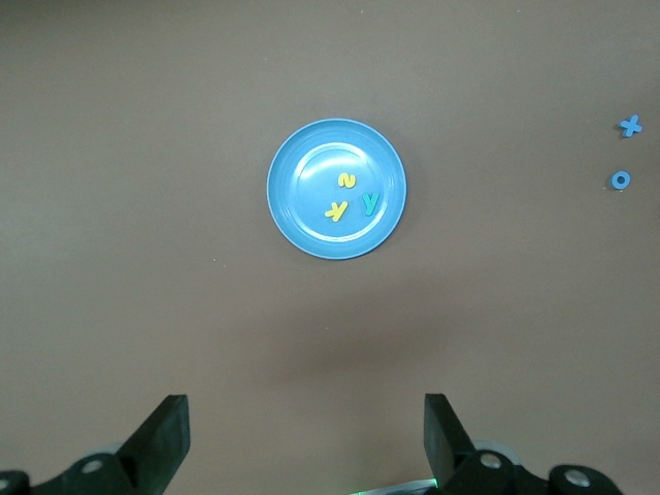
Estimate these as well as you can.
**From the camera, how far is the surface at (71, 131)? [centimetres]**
59.5

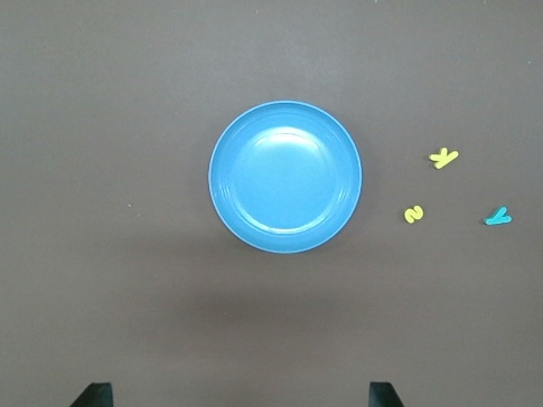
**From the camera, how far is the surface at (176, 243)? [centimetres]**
60.0

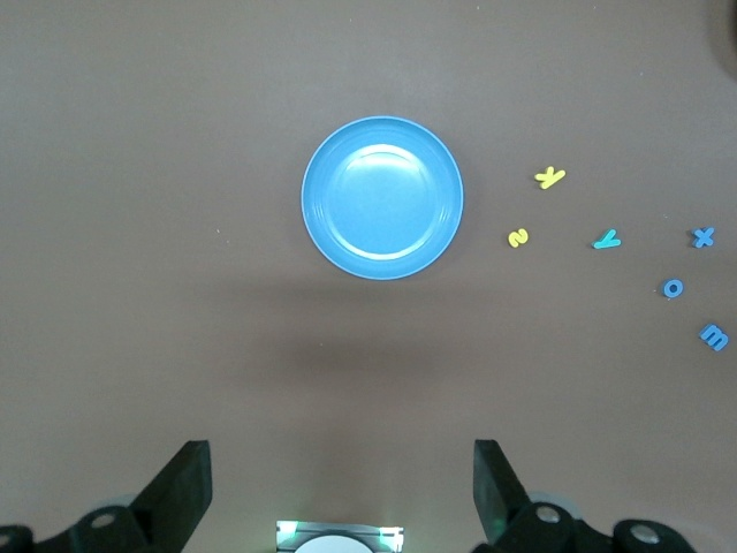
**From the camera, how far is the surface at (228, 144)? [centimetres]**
55.2

